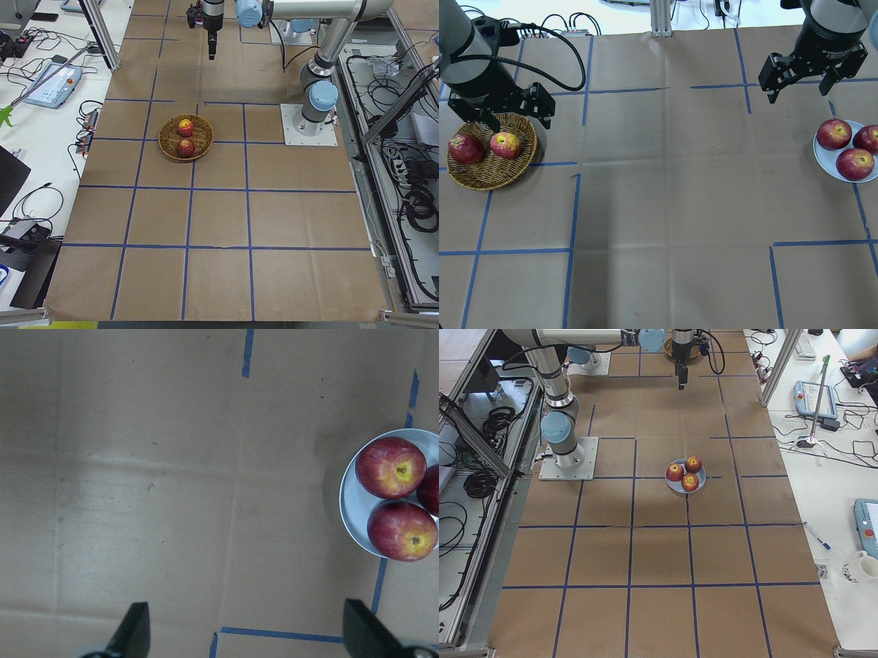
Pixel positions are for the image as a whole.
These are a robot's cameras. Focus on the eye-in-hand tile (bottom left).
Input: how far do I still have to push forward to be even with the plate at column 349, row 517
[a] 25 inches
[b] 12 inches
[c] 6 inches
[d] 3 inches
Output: b
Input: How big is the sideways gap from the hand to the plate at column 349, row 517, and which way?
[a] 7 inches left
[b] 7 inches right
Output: b
